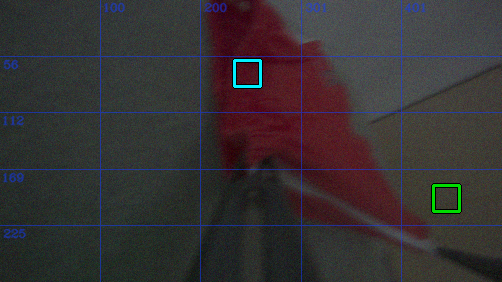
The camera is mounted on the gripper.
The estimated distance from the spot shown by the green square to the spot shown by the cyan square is 1125 millimetres.
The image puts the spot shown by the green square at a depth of 807 millimetres.
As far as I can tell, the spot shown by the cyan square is 175 millimetres from the camera.
